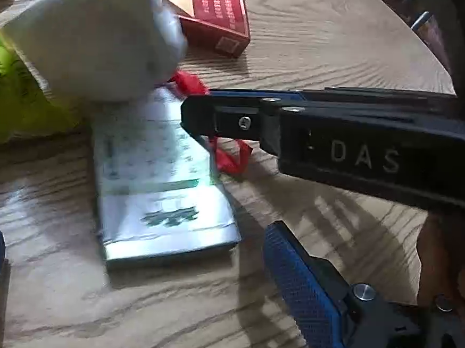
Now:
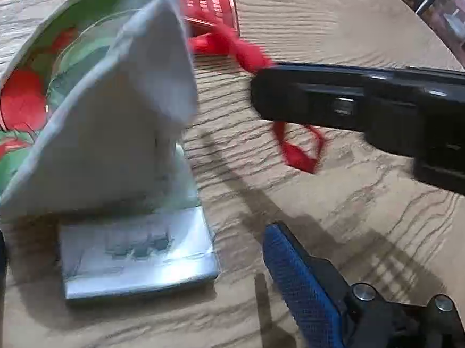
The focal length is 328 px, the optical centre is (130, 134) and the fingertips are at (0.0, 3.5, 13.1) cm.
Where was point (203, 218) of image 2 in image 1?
[224, 194]
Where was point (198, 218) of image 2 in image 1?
[220, 193]
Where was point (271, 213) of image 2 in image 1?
[279, 196]
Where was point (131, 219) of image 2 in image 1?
[163, 192]
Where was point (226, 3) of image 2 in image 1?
[238, 12]
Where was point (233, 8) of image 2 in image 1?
[244, 16]
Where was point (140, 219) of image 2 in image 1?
[171, 192]
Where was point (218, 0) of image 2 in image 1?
[231, 8]
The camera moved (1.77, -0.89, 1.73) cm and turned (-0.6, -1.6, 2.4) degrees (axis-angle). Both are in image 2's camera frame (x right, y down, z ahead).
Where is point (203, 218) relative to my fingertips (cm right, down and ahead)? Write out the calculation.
Same point in image 1: (224, 194)
Lens distortion: small
Corrected for the turn = (224, 194) rotated by (0.6, 1.6, -2.4) degrees = (236, 187)
Parallax in x = 236 - 203 = 33 px
Pixels from centre = 236 - 130 = 106 px
Depth = (focal length · move right - pixels from centre · move ahead) / parallax = (328 · 1.77 - 106 · 1.73) / 33 = (580.56 - 183.38) / 33 = 397.18 / 33 = 12.0 cm
Right of the camera = (x - centre x) · depth / focal length = (203 - 130) · 12.0 / 328 = 2.7 cm
Down from the camera = (y - centre y) · depth / focal length = (218 - 134) · 12.0 / 328 = 3.1 cm
Offset = (right, down, depth) - fingertips = (2.7, 3.1, 12.0) - (0.0, 3.5, 13.1) = (2.7, -0.4, -1.1) cm
Between the fingers? maybe
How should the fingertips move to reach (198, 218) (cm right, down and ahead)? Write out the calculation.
Same point in image 1: (220, 193)
Lens distortion: small
Corrected for the turn = (220, 193) rotated by (0.6, 1.6, -2.4) degrees = (232, 186)
Parallax in x = 232 - 198 = 34 px
Pixels from centre = 232 - 130 = 102 px
Depth = (focal length · move right - pixels from centre · move ahead) / parallax = (328 · 1.77 - 102 · 1.73) / 34 = (580.56 - 176.46) / 34 = 404.1 / 34 = 11.9 cm
Right of the camera ≈ 2.6 cm
Down from the camera ≈ 3.2 cm
Offset = (right, down, depth) - fingertips = (2.6, 3.2, 11.9) - (0.0, 3.5, 13.1) = (2.6, -0.3, -1.2) cm
Between the fingers? maybe
